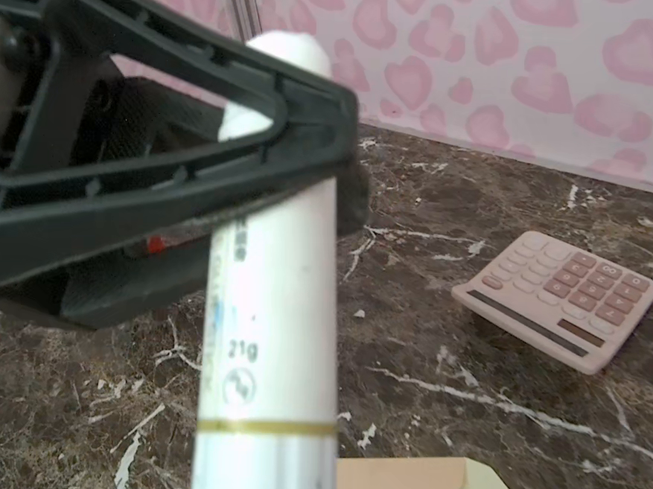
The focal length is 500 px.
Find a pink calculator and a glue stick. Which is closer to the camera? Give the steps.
Pink calculator: pixel (551, 292), depth ~ 43.5 cm
Glue stick: pixel (263, 462), depth ~ 7.9 cm
Compare the depths: 7.9 < 43.5
Closer: glue stick
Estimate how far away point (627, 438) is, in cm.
35.7
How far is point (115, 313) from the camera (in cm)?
12.6
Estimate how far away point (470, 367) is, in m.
0.424
